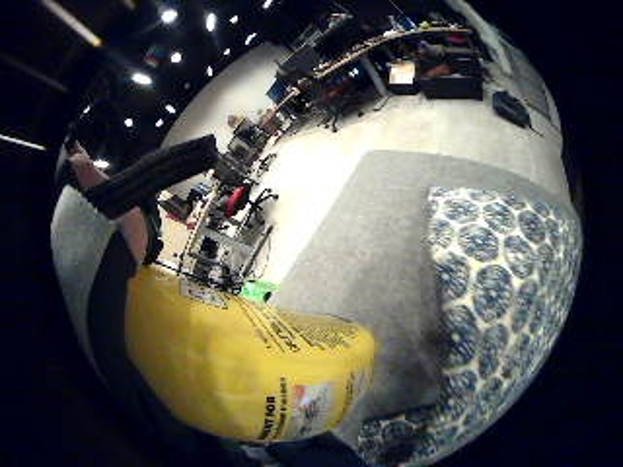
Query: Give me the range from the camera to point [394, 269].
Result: 16.0 centimetres
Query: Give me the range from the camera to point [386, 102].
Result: 127.0 centimetres
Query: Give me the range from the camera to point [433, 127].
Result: 75.6 centimetres
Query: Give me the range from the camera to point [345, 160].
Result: 129.8 centimetres
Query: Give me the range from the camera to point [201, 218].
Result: 125.4 centimetres
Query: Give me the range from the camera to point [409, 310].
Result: 12.6 centimetres
